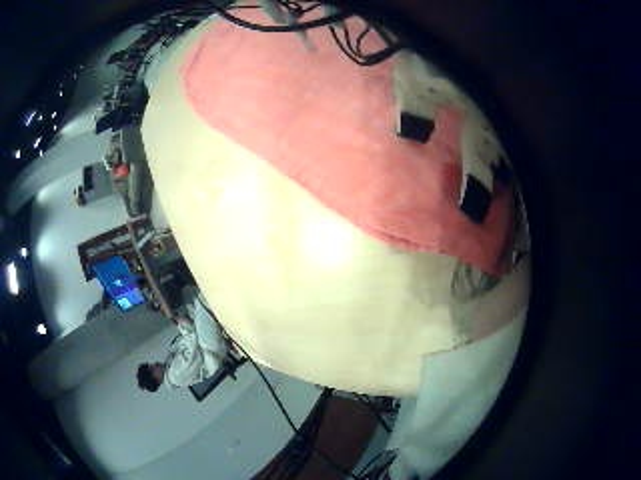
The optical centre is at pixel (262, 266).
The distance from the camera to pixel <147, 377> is 81.8 cm.
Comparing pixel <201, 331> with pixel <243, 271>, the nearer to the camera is pixel <243, 271>.
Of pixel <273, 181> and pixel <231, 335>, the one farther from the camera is pixel <231, 335>.
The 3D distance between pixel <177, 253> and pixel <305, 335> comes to 111.1 cm.
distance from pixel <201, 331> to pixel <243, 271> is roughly 94.9 cm
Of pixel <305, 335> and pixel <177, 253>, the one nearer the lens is pixel <305, 335>.
